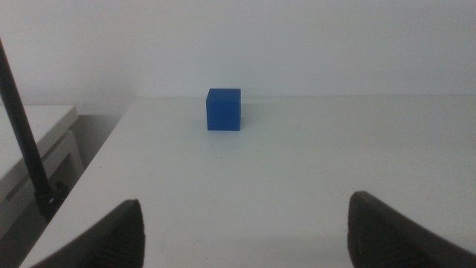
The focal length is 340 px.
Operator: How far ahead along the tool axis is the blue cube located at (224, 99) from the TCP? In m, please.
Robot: ~0.394 metres.
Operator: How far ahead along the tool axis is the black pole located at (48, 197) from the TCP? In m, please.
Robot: ~0.300 metres.
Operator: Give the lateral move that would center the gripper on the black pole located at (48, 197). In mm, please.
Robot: Left 262 millimetres.
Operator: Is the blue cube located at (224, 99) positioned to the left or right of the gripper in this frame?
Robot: Left.
